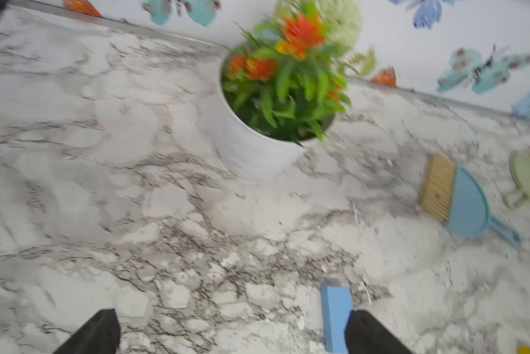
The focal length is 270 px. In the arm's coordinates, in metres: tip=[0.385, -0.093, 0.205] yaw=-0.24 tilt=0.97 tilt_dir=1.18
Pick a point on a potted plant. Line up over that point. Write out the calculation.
Potted plant: pixel (283, 83)
Where the gripper would land: (187, 321)
Error right in the picture ≈ 0.041 m
Error up in the picture ≈ 0.134 m
Picture right, in the arm's axes = (cos(yaw), sin(yaw)) = (cos(-0.24), sin(-0.24)) = (0.971, -0.238)
Picture up, in the arm's axes = (-sin(yaw), cos(yaw)) = (0.238, 0.971)
Move = error right × picture right + error up × picture up = 0.041 × (0.971, -0.238) + 0.134 × (0.238, 0.971) = (0.072, 0.120) m
New position = tip + move = (0.385, -0.093) + (0.072, 0.120) = (0.457, 0.027) m
Distance to move = √(0.072² + 0.120²) = 0.140 m
Lined up to begin with (within 0.02 m)? 0.140 ≥ 0.02, so no
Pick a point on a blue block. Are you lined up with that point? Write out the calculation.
Blue block: pixel (335, 296)
Where the gripper would land: (187, 321)
Error right in the picture ≈ 0.160 m
Error up in the picture ≈ 0.023 m
Picture right, in the arm's axes = (cos(yaw), sin(yaw)) = (cos(-0.24), sin(-0.24)) = (0.971, -0.238)
Picture up, in the arm's axes = (-sin(yaw), cos(yaw)) = (0.238, 0.971)
Move = error right × picture right + error up × picture up = 0.160 × (0.971, -0.238) + 0.023 × (0.238, 0.971) = (0.161, -0.016) m
New position = tip + move = (0.385, -0.093) + (0.161, -0.016) = (0.546, -0.109) m
Distance to move = √(0.161² + (-0.016)²) = 0.162 m
Lined up (within 0.02 m)? 0.162 ≥ 0.02, so no
